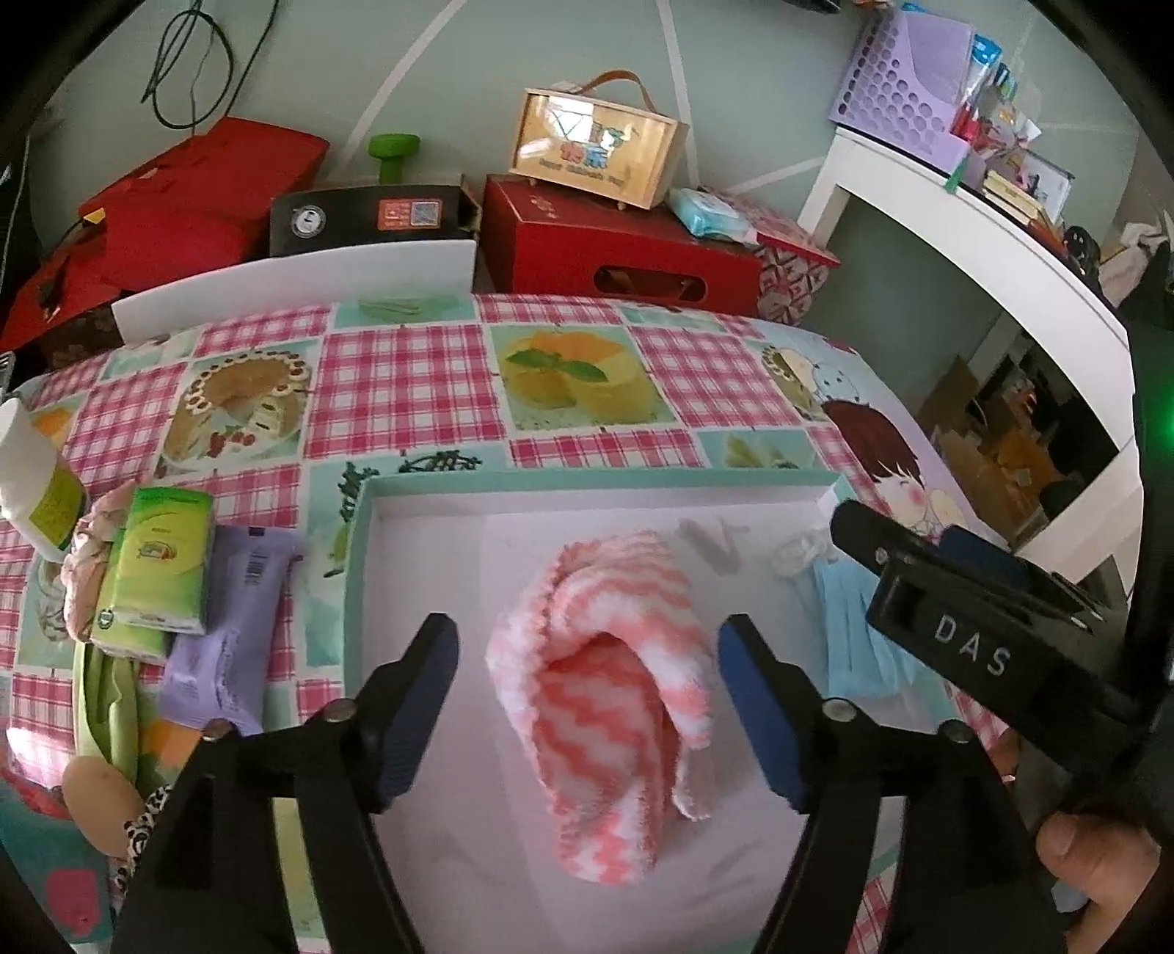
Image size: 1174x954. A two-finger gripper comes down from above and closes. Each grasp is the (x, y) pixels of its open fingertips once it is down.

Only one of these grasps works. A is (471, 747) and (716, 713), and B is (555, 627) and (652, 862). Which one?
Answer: A

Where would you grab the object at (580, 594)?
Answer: [[475, 723], [720, 702]]

